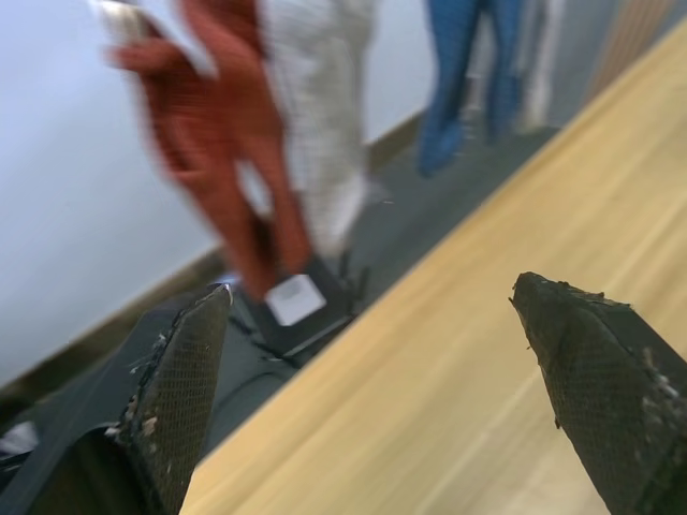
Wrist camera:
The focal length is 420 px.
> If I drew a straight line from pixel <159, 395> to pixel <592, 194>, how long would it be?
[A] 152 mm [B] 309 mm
[B]
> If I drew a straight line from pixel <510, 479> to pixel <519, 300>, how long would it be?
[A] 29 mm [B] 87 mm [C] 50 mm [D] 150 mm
[D]
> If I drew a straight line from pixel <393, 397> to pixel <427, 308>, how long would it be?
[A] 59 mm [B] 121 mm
[A]
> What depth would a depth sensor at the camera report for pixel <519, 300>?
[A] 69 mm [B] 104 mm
[B]
